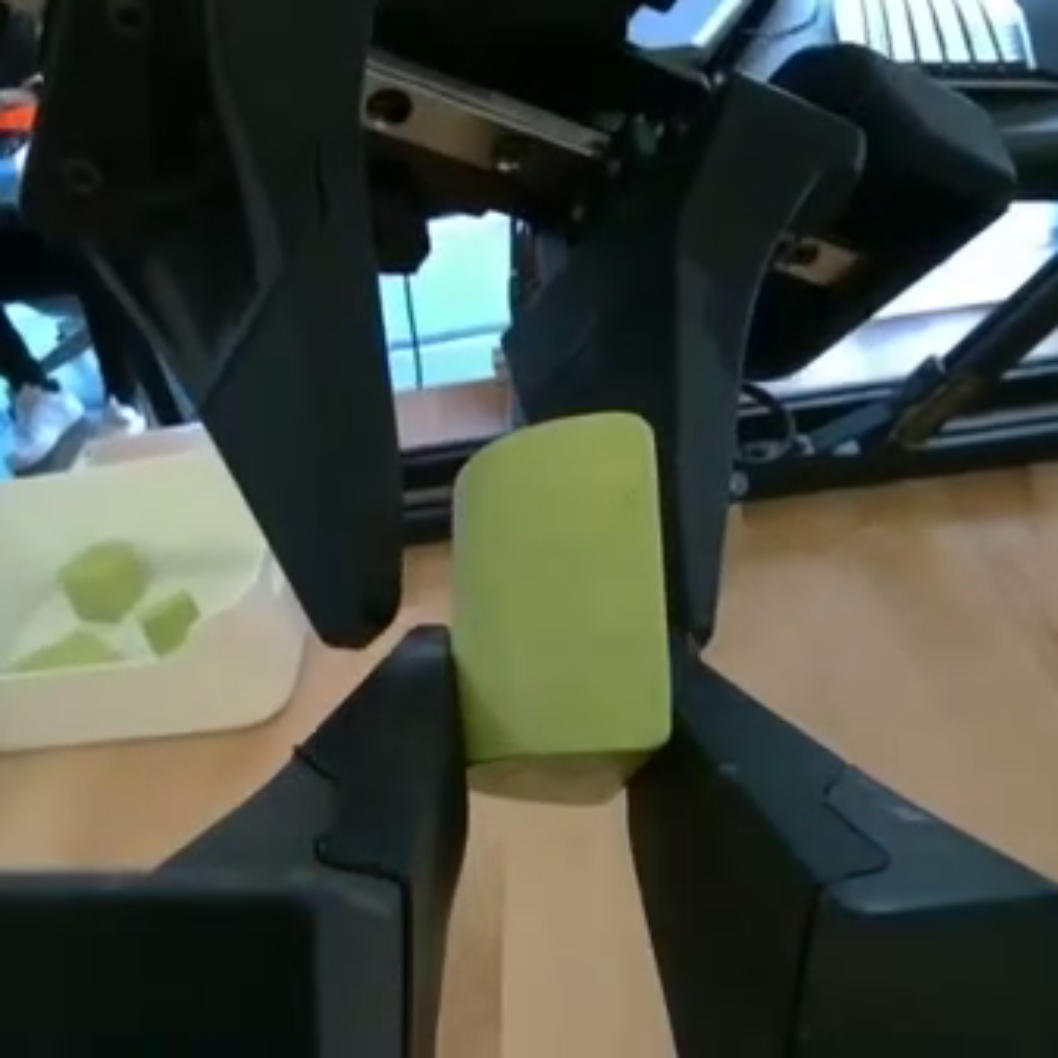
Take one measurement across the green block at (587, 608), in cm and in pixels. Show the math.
True size ≈ 2.0 cm
Opposite edges: (451, 618), (663, 604)
Apparent size = √((663 - 451)² + (618 - 604)²) = 212 px
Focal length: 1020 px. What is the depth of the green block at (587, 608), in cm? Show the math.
Distance = focal length · true size / apparent size = 1020 · 2.0 / 212 = 9.6 cm
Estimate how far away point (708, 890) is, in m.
0.074
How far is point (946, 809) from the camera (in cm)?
40.2
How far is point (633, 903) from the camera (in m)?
0.397
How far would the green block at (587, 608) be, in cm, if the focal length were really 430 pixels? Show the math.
Distance = focal length · true size / apparent size = 430 · 2.0 / 212 = 4.1 cm
